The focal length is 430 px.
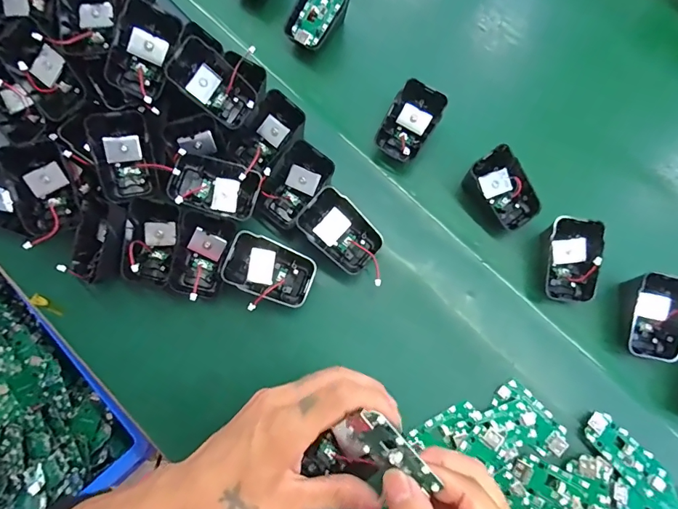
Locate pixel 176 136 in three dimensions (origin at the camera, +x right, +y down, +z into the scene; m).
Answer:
(-0.134, -0.097, 0.352)

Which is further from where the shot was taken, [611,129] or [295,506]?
[611,129]

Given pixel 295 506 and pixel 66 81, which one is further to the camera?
pixel 66 81

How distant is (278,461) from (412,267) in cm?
19.2

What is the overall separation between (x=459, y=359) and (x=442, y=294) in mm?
56

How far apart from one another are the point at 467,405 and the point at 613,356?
0.14 meters

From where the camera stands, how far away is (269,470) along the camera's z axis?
0.24 metres

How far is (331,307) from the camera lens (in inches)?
14.62

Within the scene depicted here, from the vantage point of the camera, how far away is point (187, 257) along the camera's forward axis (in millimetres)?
355

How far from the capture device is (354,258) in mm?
365

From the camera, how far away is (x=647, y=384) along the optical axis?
0.37m

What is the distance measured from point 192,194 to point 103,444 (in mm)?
451

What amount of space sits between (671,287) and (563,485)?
0.18 m

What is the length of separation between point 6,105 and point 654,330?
580mm

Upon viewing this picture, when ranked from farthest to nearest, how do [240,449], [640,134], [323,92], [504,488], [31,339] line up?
1. [31,339]
2. [640,134]
3. [323,92]
4. [504,488]
5. [240,449]

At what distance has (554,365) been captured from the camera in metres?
0.36

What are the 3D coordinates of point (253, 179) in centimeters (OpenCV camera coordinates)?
(-7.0, -6.2, 35.0)

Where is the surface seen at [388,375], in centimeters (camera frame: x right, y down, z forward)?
(4.2, 10.2, 36.1)

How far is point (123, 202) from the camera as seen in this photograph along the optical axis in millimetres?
346

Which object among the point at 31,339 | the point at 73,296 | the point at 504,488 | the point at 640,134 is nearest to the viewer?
the point at 504,488

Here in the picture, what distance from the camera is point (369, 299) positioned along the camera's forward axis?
373 millimetres

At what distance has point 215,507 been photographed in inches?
9.20

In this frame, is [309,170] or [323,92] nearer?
[309,170]
